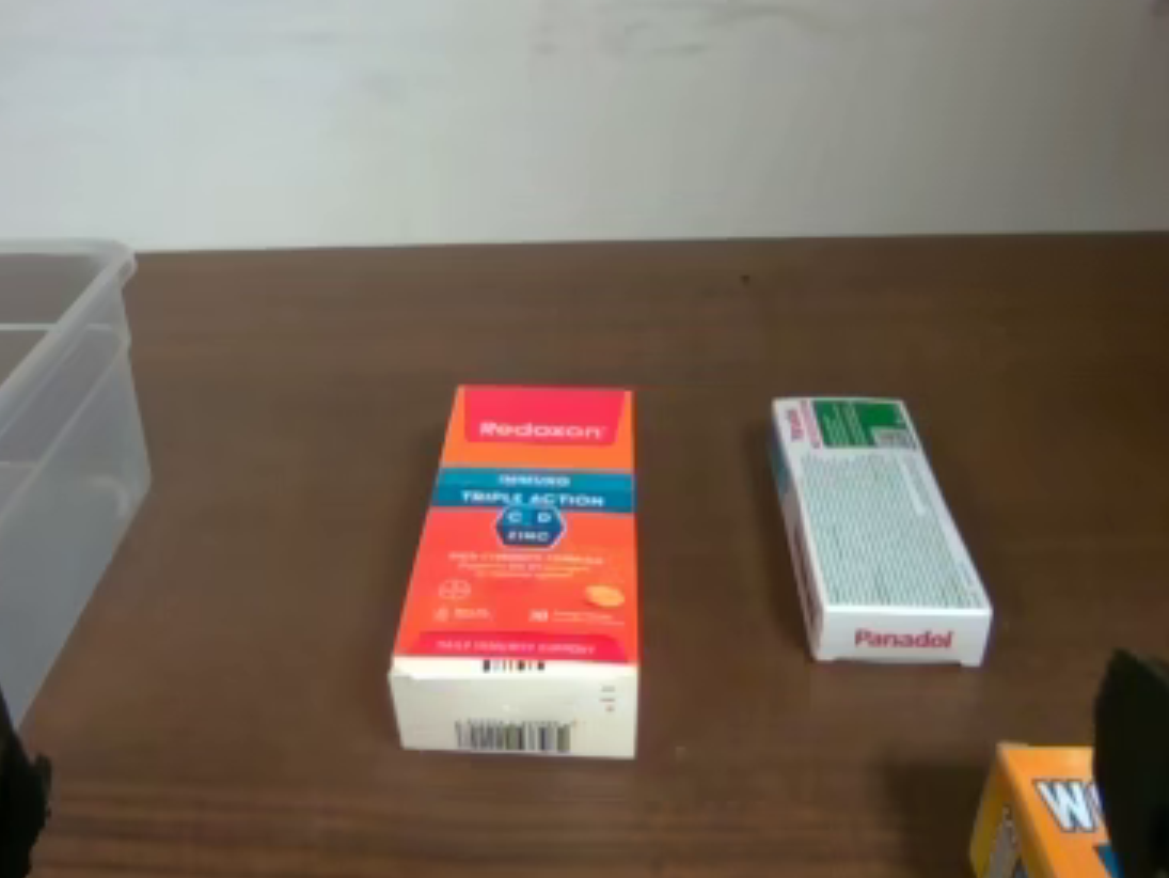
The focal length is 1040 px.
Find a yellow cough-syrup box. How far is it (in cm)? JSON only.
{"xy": [1045, 863], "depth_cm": 22.3}
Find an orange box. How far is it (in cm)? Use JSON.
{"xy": [510, 677], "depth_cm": 28.2}
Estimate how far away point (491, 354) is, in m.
0.52
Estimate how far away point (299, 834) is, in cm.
28.4
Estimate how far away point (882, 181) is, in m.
0.61
